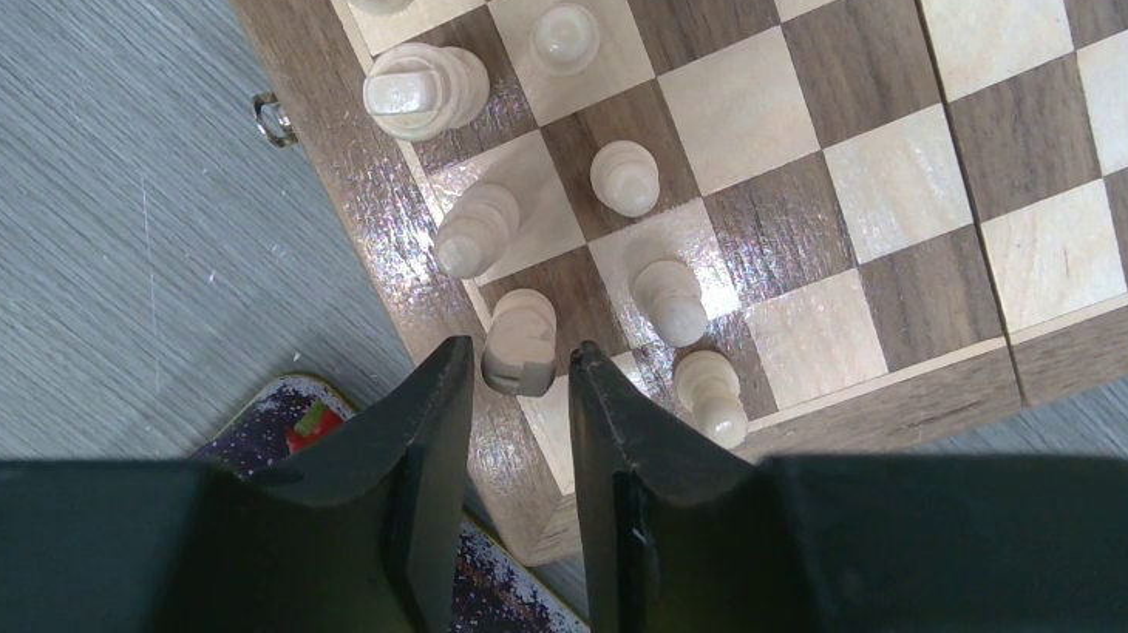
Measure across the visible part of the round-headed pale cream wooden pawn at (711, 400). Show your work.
Actual size ≈ 1.2 cm
Opposite edges: (688, 408), (737, 392)
Size in the image = √((737 − 688)² + (408 − 392)²) = 52 px
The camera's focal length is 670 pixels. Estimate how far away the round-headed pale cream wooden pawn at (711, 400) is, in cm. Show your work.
Depth = focal length × actual size ÷ size in the image = 670 × 1.2 ÷ 52 = 15.5 cm
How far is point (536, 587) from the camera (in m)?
0.217
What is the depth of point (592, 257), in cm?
16.8
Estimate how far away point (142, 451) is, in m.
0.219
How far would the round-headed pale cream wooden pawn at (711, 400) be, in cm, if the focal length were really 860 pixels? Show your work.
Depth = focal length × actual size ÷ size in the image = 860 × 1.2 ÷ 52 = 19.8 cm
